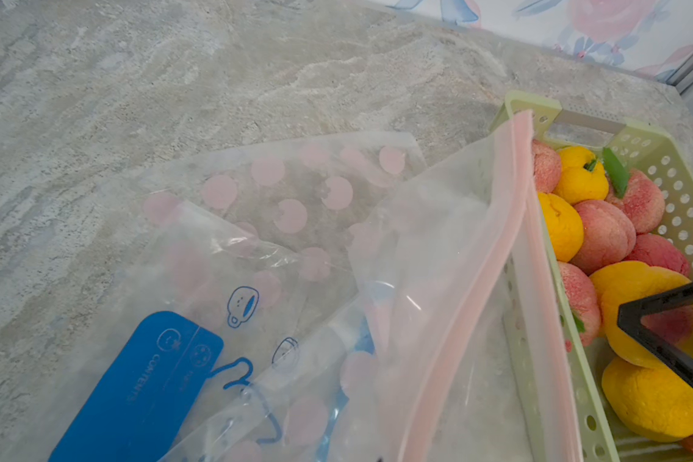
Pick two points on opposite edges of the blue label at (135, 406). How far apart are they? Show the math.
True span ≈ 5.1 cm
Edges: (105, 372), (170, 446)
Apparent span = √((170 - 105)² + (446 - 372)²) = 98 px
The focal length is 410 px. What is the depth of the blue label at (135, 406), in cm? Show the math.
Depth = focal length · true span / apparent span = 410 · 5.1 / 98 = 21.3 cm
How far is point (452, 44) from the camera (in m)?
0.509
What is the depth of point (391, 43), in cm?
46.6
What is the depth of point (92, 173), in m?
0.277
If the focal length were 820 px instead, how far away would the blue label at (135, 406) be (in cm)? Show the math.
Depth = focal length · true span / apparent span = 820 · 5.1 / 98 = 42.7 cm
